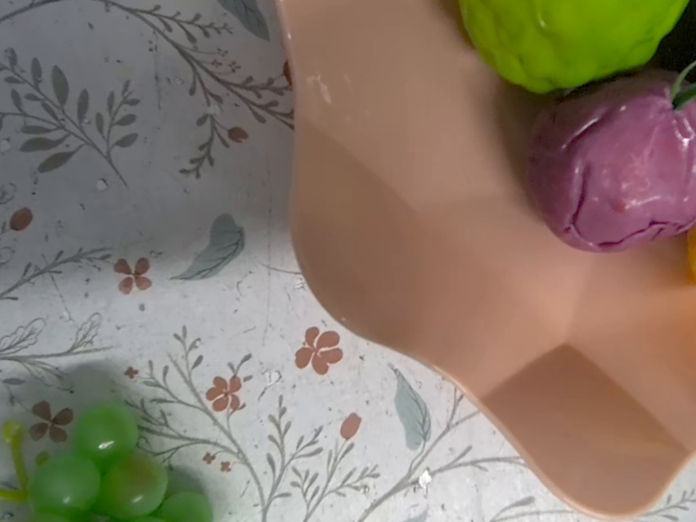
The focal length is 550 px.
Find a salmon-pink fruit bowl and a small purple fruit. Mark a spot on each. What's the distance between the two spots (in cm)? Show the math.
Salmon-pink fruit bowl: pixel (577, 342), depth ≈ 19.0 cm
Small purple fruit: pixel (626, 155), depth ≈ 15.7 cm
Offset in the image plane ≈ 5.3 cm
Depth offset = 19.0 − 15.7 = 3.3 cm
Straight-line distance = √(offset in the image plane² + depth offset²) = √(5.3² + 3.3²) = 6.2 cm
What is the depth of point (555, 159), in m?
0.167
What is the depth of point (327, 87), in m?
0.151
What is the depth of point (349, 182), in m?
0.152
